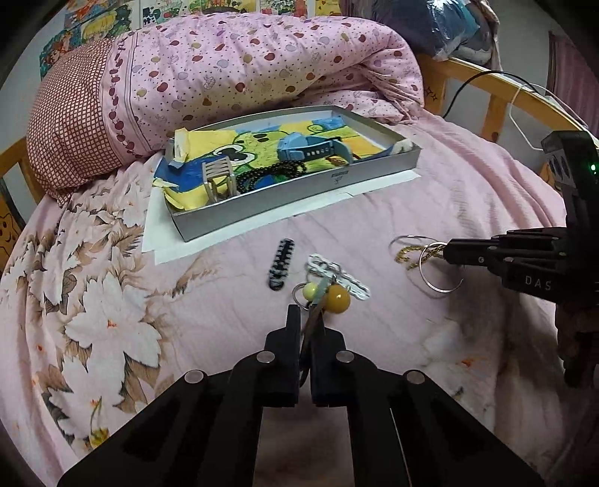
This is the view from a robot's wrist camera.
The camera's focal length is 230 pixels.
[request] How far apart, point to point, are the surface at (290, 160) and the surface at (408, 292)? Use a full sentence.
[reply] Measured point to point, the surface at (290, 160) and the surface at (408, 292) are 202 mm apart.
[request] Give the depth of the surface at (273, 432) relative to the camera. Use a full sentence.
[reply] The estimated depth of the surface at (273, 432) from the camera is 104 mm.
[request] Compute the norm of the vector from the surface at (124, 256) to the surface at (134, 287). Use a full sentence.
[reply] The 3D distance between the surface at (124, 256) and the surface at (134, 287) comes to 49 mm.
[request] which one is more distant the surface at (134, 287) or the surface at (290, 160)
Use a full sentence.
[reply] Of the pair the surface at (134, 287) and the surface at (290, 160), the one farther out is the surface at (290, 160).
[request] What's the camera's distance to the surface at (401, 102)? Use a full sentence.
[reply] In this image, the depth of the surface at (401, 102) is roughly 406 mm.
